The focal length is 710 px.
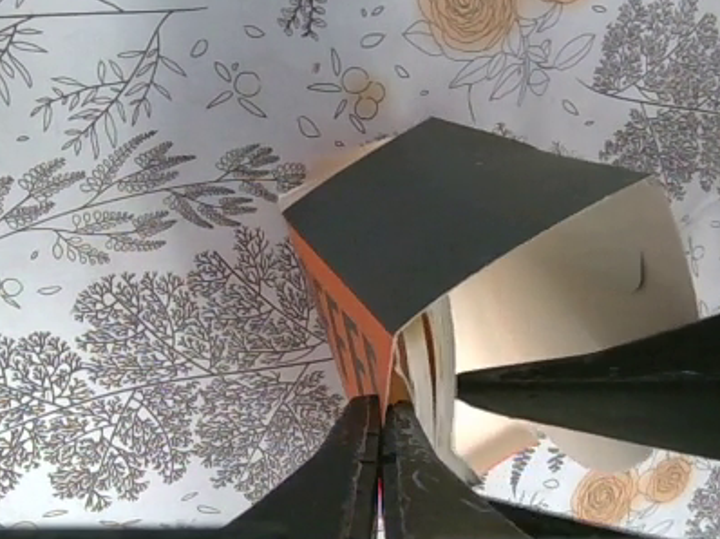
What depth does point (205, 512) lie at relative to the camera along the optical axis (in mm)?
262

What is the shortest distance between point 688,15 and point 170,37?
203 mm

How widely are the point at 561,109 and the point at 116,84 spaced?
161 millimetres

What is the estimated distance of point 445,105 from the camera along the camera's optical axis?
25.8 centimetres

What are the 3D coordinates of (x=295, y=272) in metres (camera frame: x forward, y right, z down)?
(0.253, -0.023, 0.001)

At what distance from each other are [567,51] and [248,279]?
147 mm

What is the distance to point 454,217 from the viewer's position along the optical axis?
0.559ft

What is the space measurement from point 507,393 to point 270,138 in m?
0.13

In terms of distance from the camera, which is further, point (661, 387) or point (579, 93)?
point (579, 93)

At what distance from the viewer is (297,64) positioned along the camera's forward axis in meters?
0.24

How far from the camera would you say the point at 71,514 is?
24.4cm

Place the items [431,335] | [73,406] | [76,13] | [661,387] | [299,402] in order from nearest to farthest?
[661,387]
[431,335]
[76,13]
[73,406]
[299,402]

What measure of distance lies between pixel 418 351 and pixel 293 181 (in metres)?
0.11

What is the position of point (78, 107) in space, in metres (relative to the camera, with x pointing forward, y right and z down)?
(0.217, -0.084, -0.048)

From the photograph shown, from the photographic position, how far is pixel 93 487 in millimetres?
245

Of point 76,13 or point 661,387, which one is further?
point 76,13

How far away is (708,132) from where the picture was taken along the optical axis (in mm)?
304

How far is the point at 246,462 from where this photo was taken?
263 mm

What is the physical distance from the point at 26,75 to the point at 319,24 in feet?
0.30

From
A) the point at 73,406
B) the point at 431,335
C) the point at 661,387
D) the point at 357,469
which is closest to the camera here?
the point at 357,469

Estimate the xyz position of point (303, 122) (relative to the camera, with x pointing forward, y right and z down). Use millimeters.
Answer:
(242, -19, -49)

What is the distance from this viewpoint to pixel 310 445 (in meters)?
0.27

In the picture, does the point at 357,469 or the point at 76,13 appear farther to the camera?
the point at 76,13
